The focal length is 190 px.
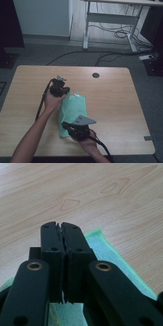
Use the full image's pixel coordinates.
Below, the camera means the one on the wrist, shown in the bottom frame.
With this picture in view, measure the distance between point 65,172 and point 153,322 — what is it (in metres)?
0.252

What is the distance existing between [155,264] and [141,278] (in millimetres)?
28

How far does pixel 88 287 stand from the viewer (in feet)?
0.275

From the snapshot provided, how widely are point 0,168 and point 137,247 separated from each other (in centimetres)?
20.9

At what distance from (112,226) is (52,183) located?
0.100 meters

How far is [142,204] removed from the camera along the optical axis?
0.282 m

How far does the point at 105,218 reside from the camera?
9.87 inches

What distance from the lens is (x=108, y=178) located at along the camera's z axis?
0.290 metres

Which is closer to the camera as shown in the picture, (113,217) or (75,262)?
(75,262)

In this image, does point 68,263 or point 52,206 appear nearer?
point 68,263

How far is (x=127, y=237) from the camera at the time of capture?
24.6 centimetres

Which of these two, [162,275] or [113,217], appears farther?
[113,217]

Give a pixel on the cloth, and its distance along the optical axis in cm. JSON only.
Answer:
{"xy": [105, 251], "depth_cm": 22.4}

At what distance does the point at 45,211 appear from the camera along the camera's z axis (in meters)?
0.229

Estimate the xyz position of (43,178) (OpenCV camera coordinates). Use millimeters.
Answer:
(-53, -92, 253)

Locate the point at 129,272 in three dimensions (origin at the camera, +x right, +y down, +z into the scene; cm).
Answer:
(5.1, 3.1, 22.2)

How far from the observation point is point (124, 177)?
30.0 cm

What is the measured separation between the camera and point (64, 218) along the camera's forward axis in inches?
9.13
